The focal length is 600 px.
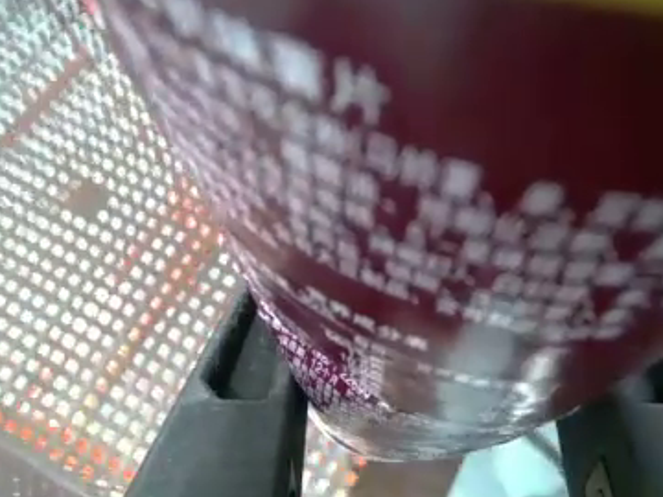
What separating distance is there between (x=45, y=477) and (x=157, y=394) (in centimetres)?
6.9

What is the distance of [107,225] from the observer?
38.7 cm

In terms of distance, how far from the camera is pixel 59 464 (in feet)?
1.090

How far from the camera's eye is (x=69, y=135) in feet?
1.350

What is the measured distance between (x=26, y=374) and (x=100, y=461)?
68mm

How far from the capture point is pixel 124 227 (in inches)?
15.17

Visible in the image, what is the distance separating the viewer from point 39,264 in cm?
37.9

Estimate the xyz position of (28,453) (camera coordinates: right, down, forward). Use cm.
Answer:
(-16.4, 11.1, 33.6)

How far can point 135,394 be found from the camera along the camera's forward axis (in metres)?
0.344

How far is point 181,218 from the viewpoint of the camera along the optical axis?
1.265 feet

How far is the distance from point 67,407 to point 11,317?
0.220 ft

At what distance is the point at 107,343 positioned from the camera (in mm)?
358

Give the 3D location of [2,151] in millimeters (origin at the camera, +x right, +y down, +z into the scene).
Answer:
(-216, -64, 410)

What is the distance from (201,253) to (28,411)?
0.129 m

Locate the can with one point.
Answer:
(450, 227)
